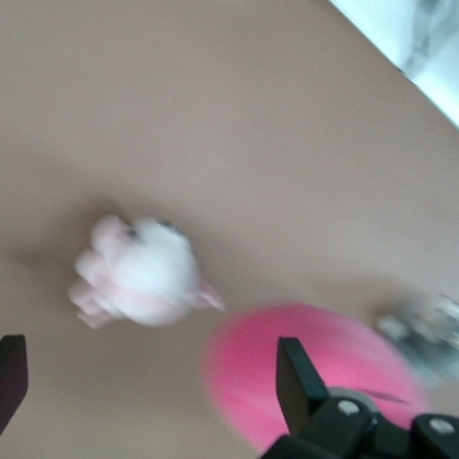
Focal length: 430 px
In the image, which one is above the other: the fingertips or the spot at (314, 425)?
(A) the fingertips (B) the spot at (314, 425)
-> (A)
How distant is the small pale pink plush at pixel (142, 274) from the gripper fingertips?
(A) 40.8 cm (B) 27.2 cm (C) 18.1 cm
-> (B)
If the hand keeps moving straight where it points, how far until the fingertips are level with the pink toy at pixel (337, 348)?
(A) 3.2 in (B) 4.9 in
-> (A)
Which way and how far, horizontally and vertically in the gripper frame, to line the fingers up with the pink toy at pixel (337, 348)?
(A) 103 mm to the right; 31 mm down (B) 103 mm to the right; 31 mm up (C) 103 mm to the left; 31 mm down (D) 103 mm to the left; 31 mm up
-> (A)
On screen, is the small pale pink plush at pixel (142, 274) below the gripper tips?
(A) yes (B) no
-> (B)
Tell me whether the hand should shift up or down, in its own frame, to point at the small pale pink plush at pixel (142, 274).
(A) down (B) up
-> (A)
